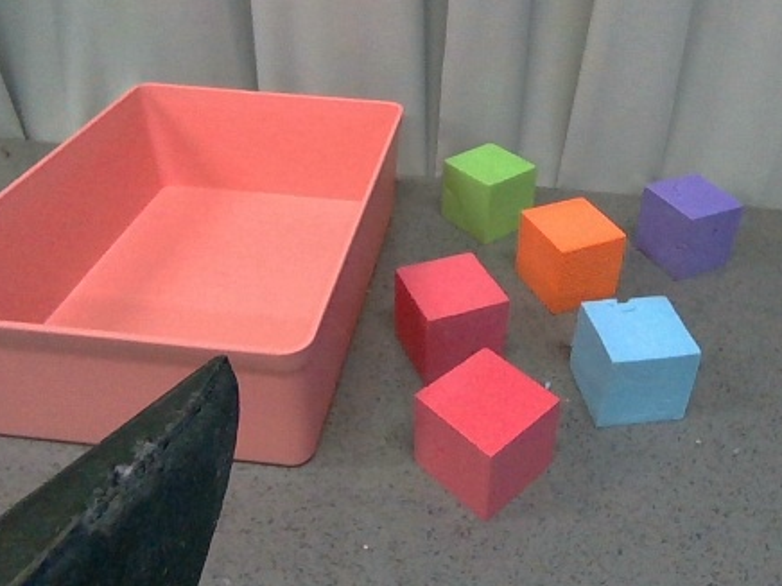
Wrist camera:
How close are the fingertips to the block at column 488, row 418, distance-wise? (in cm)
29.7
